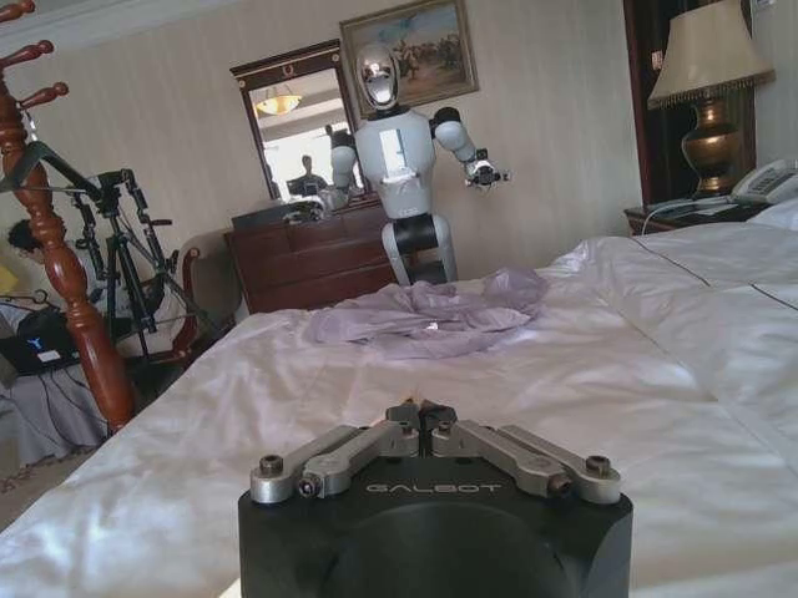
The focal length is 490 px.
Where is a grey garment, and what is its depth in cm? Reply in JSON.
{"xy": [422, 320], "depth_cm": 114.4}
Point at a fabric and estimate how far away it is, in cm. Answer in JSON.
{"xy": [596, 380], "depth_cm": 73.1}
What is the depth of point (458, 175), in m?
3.395
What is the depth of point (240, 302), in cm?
339.9
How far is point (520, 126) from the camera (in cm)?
327.4
